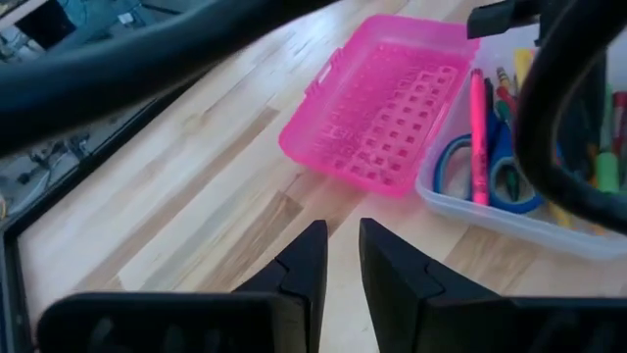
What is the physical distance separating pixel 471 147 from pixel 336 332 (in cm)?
19.5

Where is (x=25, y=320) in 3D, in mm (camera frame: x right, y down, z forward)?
(-324, 157, 352)

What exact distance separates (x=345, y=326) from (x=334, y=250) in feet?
0.202

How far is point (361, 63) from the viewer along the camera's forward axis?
1.310 ft

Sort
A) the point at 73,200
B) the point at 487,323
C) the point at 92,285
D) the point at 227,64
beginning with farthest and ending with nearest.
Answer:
the point at 227,64, the point at 73,200, the point at 92,285, the point at 487,323

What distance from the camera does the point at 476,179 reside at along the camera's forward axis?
0.811ft

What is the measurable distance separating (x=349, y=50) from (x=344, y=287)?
0.952 feet

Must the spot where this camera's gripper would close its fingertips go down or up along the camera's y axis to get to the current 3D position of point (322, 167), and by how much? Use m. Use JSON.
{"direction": "up", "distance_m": 0.031}

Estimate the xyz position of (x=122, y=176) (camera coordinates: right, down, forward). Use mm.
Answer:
(-281, -5, 459)

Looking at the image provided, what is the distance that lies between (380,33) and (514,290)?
0.331 meters

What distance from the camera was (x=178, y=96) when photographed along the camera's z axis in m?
0.542

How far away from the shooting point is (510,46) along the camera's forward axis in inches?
10.82

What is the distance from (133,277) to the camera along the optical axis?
1.107 feet

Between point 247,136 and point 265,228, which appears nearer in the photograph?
point 265,228

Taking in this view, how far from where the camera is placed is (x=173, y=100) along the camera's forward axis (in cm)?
53.9

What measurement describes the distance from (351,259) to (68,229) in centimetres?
40.6

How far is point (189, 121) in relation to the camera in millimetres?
483

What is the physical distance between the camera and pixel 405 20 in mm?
384

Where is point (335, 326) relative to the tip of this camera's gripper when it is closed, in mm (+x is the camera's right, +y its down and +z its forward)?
(5, 91, 127)

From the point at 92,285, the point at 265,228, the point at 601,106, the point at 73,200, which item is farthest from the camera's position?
the point at 73,200

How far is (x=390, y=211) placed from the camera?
275 millimetres

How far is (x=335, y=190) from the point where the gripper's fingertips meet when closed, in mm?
200

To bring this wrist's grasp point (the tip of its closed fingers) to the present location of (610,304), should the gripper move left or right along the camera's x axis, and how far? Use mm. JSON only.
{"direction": "right", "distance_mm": 23}

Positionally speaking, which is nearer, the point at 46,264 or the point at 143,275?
the point at 143,275

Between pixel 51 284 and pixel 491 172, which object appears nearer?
pixel 491 172

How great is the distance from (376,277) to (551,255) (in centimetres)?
19.6

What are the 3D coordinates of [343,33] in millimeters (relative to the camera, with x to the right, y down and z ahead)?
(41, -218, 473)
